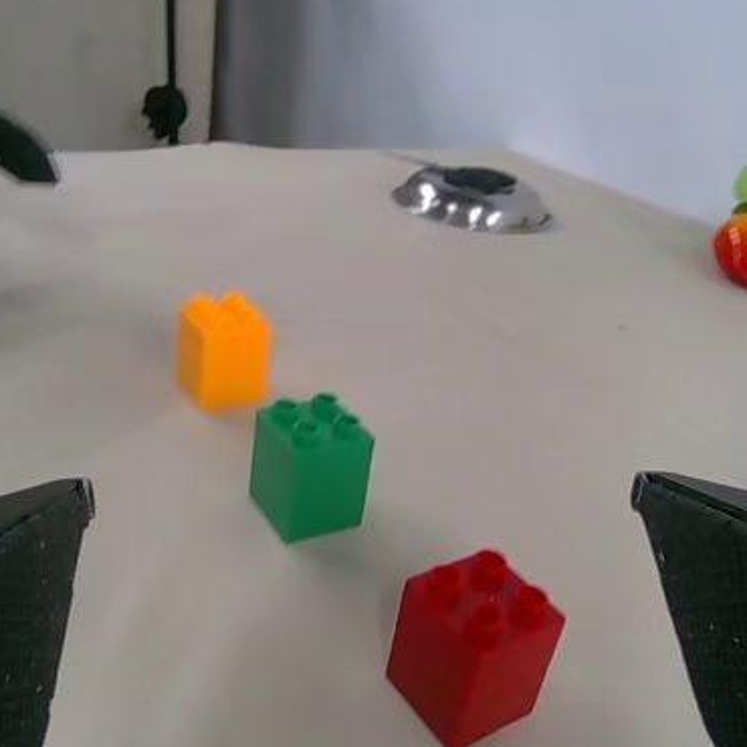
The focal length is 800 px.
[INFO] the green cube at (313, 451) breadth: 4.2cm
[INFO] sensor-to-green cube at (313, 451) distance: 26.5cm
